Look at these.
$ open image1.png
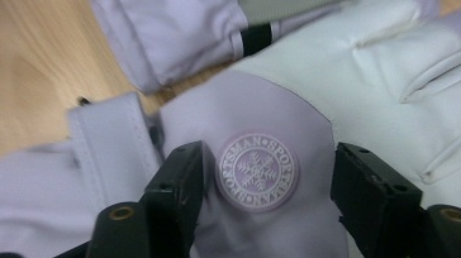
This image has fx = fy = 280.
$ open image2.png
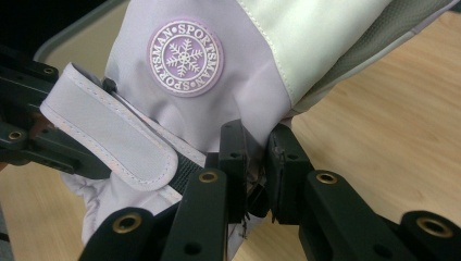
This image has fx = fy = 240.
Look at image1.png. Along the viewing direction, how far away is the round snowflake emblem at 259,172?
approx. 92 mm
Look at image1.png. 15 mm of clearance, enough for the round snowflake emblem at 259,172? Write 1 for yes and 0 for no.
0
